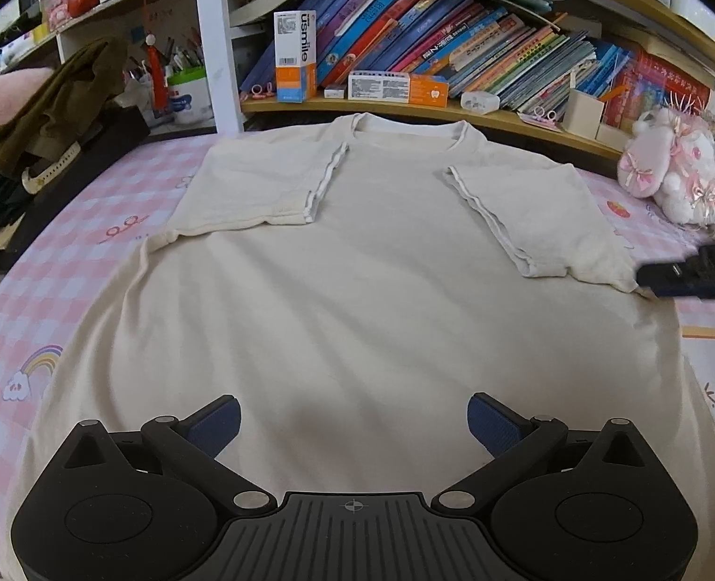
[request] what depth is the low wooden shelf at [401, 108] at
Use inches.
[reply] roughly 17.7 in
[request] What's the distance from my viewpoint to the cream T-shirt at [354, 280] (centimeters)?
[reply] roughly 24.4 cm
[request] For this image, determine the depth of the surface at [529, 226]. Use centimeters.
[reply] roughly 29.8 cm
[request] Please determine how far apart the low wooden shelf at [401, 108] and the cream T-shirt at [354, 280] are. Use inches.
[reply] roughly 13.1 in
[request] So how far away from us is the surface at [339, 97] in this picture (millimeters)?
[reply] roughly 460 mm
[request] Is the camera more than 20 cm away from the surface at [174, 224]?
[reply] yes
